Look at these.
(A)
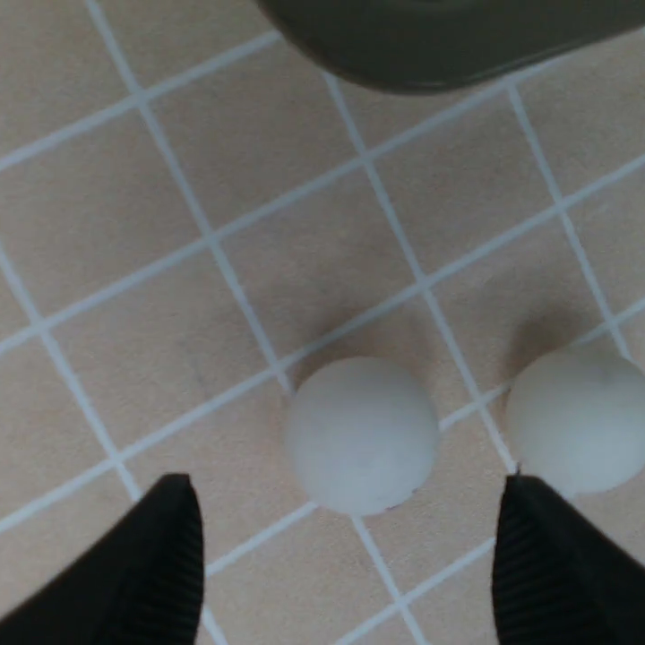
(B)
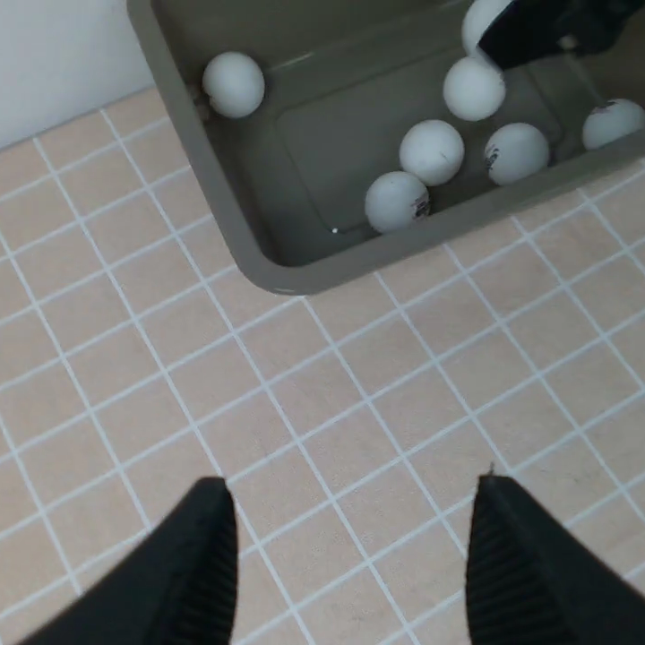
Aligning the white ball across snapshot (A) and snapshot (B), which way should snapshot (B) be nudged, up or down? down
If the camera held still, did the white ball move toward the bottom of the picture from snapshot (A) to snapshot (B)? no
